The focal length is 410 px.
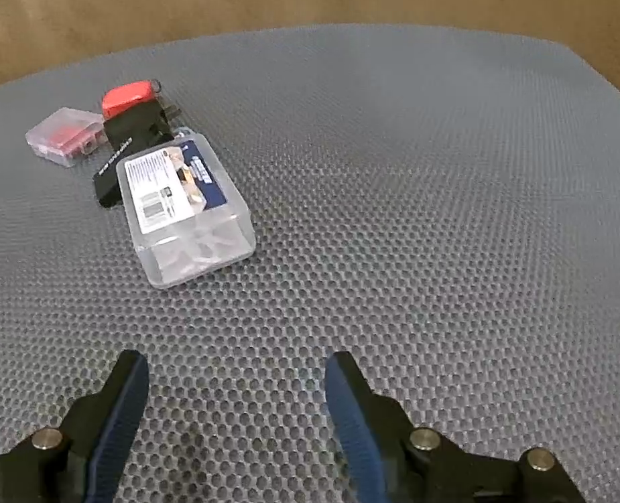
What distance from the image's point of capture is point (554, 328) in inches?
7.42

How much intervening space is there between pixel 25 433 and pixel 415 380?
0.18 m

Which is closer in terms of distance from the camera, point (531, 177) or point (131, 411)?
point (131, 411)

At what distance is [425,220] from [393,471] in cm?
18.5

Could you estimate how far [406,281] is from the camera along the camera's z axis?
210 mm

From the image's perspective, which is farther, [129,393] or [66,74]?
[66,74]

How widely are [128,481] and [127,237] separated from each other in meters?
0.15

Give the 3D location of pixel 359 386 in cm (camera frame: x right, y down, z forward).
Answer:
(1.3, 3.4, 10.1)

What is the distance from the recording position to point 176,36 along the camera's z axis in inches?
18.71

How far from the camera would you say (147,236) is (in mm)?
191

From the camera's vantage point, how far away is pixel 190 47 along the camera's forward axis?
0.44 meters

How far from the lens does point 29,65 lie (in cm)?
45.7

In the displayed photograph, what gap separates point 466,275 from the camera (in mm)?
213

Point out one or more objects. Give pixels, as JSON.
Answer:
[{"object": "clear labelled plastic box", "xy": [185, 213]}, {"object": "small clear case", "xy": [62, 134]}]

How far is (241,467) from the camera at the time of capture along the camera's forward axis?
5.88 inches

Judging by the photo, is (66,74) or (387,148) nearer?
(387,148)

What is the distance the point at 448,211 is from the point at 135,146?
210 mm

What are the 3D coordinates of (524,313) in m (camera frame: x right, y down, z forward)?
(0.116, 0.033, 0.197)
